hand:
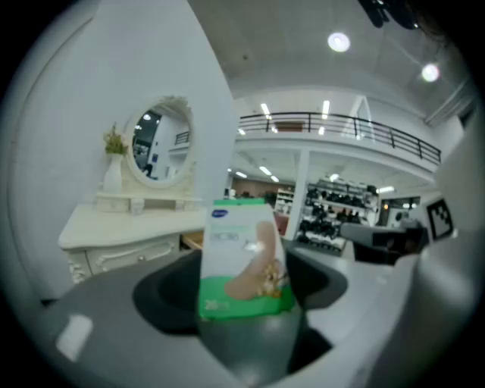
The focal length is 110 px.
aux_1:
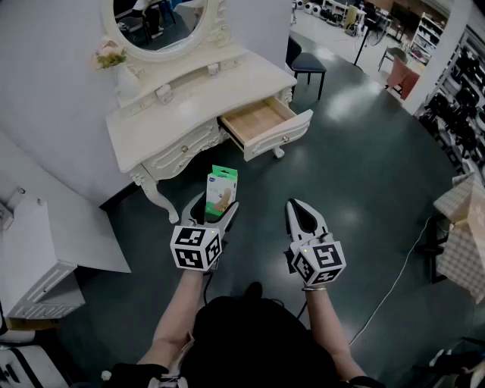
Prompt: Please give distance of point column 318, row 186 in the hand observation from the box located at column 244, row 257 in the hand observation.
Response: about 10.3ft

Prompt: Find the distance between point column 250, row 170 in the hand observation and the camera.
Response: about 19.2ft

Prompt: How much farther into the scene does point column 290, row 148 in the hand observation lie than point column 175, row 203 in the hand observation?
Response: about 6.7ft

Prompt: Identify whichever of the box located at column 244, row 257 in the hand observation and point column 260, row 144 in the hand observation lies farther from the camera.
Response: point column 260, row 144 in the hand observation

